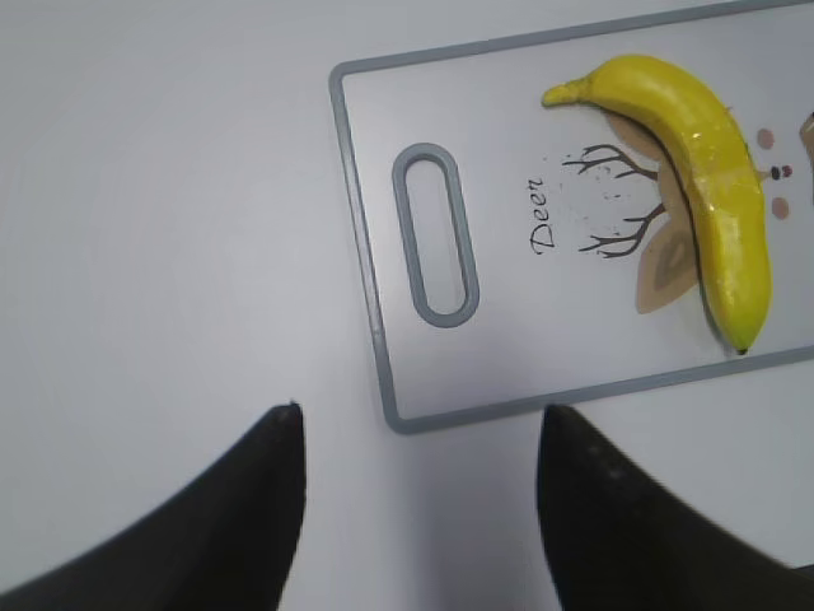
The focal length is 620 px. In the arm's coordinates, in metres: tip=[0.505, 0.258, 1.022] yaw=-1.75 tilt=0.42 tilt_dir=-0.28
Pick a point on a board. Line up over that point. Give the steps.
Board: pixel (509, 127)
Spot straight below the gripper: (394, 364)
Offset right in the image ≈ 0.068 m
Offset up in the image ≈ 0.145 m
Image right, in the arm's axes = (cos(yaw), sin(yaw)) = (cos(-1.75), sin(-1.75)) = (-0.178, -0.984)
Image up, in the arm's axes = (-sin(yaw), cos(yaw)) = (0.984, -0.178)
Move = offset right × image right + offset up × image up = 0.068 × (-0.178, -0.984) + 0.145 × (0.984, -0.178) = (0.131, -0.093) m
Goal = tip + move = (0.505, 0.258) + (0.131, -0.093) = (0.636, 0.165) m
Distance to move = √(0.131² + (-0.093)²) = 0.161 m
Lined up already (within 0.02 m)? 0.161 ≥ 0.02, so no
